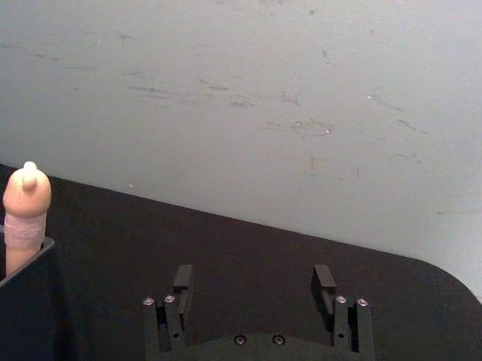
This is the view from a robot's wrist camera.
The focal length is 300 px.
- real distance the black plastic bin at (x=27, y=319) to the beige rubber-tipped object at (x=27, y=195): 6.4 centimeters.
